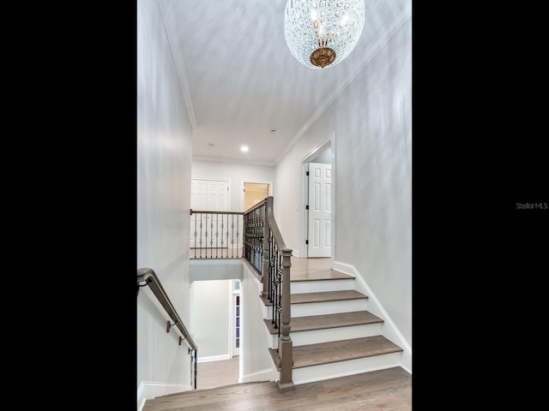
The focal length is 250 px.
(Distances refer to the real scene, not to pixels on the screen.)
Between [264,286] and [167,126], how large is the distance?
1941 millimetres

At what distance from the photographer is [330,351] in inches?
83.0

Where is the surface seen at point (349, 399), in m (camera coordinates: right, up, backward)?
(0.52, -1.35, -1.71)

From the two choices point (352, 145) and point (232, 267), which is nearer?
point (352, 145)

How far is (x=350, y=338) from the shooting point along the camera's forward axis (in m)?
2.31

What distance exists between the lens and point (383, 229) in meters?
2.41

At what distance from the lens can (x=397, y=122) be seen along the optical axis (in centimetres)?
222

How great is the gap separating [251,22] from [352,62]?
121 cm

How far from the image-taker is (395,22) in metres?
2.16

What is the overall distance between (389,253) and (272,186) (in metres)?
4.85

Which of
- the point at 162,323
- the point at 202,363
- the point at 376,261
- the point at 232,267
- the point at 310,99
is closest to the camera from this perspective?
the point at 162,323

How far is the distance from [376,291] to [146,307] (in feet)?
6.83

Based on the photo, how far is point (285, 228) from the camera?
5.65 metres

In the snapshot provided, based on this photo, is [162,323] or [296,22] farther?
[162,323]

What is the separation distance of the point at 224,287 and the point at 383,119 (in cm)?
695

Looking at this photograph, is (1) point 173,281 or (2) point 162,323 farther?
(1) point 173,281

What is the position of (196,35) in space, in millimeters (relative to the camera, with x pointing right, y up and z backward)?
(-757, 1643, -2373)

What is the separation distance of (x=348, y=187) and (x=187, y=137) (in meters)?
2.49

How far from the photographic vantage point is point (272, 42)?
8.01ft

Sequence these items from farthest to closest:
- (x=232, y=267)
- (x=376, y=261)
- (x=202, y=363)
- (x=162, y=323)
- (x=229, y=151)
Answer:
(x=202, y=363)
(x=229, y=151)
(x=232, y=267)
(x=376, y=261)
(x=162, y=323)

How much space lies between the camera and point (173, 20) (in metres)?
2.16

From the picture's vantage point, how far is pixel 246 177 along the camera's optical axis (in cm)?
677

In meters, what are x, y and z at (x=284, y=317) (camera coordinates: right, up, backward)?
(0.08, -0.88, -1.93)
